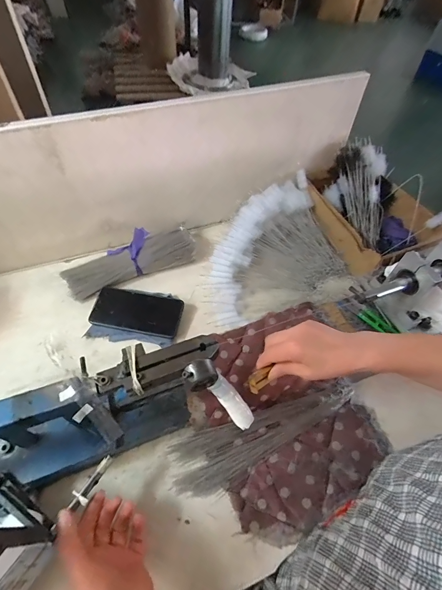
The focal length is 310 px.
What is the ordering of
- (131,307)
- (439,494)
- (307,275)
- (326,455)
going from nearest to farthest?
(439,494), (326,455), (131,307), (307,275)

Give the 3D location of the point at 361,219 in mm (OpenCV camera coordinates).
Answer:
(315, -170, 691)

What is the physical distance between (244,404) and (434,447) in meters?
0.209

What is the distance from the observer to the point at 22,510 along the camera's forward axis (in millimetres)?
315

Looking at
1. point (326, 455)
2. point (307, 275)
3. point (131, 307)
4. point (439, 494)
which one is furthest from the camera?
point (307, 275)

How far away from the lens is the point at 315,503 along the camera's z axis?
413 mm

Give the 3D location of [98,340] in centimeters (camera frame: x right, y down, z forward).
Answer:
(-21.8, 8.1, 55.0)

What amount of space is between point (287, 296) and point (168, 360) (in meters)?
0.335

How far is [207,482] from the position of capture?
42.8 centimetres

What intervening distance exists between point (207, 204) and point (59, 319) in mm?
388

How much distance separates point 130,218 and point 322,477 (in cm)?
57.6

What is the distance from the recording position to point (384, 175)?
68.5 centimetres

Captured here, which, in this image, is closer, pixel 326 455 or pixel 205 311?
pixel 326 455

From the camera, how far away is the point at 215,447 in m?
0.451

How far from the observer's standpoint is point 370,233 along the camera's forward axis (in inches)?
26.34

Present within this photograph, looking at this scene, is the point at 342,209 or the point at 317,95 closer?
the point at 317,95

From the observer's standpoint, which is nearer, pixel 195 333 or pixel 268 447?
pixel 268 447

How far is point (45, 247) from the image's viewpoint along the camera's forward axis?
0.614 meters

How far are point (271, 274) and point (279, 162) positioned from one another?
274 mm

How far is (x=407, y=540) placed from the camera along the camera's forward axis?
227mm

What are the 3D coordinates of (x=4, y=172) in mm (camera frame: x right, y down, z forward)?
(-338, -191, 481)

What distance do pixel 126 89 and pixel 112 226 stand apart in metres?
2.346

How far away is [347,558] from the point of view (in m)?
0.249
